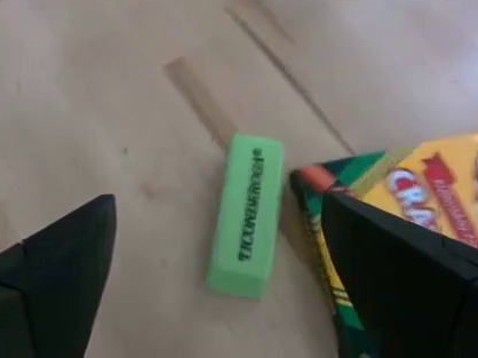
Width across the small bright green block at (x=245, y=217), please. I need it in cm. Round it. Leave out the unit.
2
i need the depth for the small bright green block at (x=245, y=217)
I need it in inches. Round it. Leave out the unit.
5
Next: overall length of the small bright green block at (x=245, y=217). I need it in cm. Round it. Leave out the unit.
6
